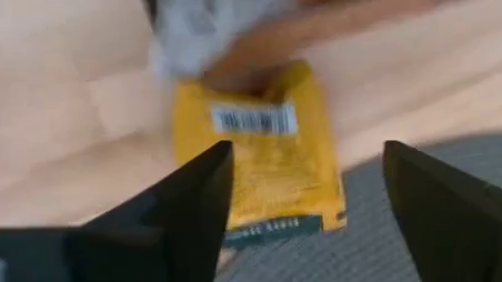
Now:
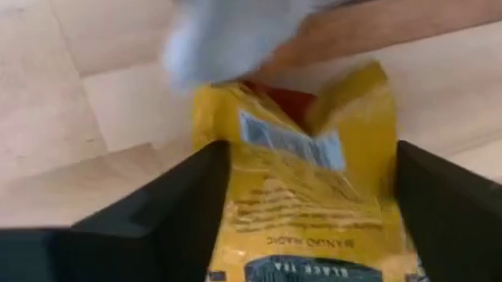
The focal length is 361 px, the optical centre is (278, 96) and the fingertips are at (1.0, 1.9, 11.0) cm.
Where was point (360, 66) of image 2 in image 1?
[292, 63]
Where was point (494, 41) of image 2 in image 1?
[394, 39]
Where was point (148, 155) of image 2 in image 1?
[141, 139]
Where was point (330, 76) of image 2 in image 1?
[270, 72]
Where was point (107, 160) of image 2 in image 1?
[109, 143]
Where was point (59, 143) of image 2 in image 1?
[70, 134]
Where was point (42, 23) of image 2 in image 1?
[46, 47]
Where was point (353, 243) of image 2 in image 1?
[301, 199]
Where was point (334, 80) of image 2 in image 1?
[274, 75]
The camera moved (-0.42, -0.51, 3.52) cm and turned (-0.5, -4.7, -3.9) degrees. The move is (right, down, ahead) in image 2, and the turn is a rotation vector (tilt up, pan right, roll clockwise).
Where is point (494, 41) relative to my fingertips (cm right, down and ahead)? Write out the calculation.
Match in image 1: (394, 39)
Lens distortion: small
Without the rotation = (394, 39) rotated by (0.5, 4.7, 3.9) degrees = (432, 43)
Disparity in x = 432 − 494 = -62 px
Pixels from centre = 432 − 278 = 154 px
Depth = (focal length × move right − pixels from centre × move ahead) ÷ disparity = (361 × (-0.42) − 154 × 3.52) ÷ (-62) = (-151.62 − 542.08) ÷ (-62) = -693.7 ÷ (-62) = 11.2 cm
Right of the camera = (x − centre x) × depth ÷ focal length = (494 − 278) × 11.2 ÷ 361 = 6.7 cm
Down from the camera = (y − centre y) × depth ÷ focal length = (41 − 96) × 11.2 ÷ 361 = -1.7 cm
Offset = (right, down, depth) − fingertips = (6.7, -1.7, 11.2) − (1.0, 1.9, 11.0) = (5.7, -3.6, 0.2) cm
Would the fingertips close on that exact spot? no
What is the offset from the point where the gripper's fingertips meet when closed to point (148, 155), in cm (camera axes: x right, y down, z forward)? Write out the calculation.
Match in image 1: (141, 139)
Lens distortion: small
Without the rotation = (141, 139) rotated by (0.5, 4.7, 3.9) degrees = (172, 127)
Disparity in y = 127 − 155 = -28 px
Pixels from centre = 127 − 96 = 31 px
Depth = (focal length × move down − pixels from centre × move ahead) ÷ disparity = (361 × (-0.51) − 31 × 3.52) ÷ (-28) = (-184.11 − 109.12) ÷ (-28) = -293.23 ÷ (-28) = 10.5 cm
Right of the camera = (x − centre x) × depth ÷ focal length = (148 − 278) × 10.5 ÷ 361 = -3.8 cm
Down from the camera = (y − centre y) × depth ÷ focal length = (155 − 96) × 10.5 ÷ 361 = 1.7 cm
Offset = (right, down, depth) − fingertips = (-3.8, 1.7, 10.5) − (1.0, 1.9, 11.0) = (-4.8, -0.2, -0.5) cm
Would the fingertips close on that exact spot? maybe
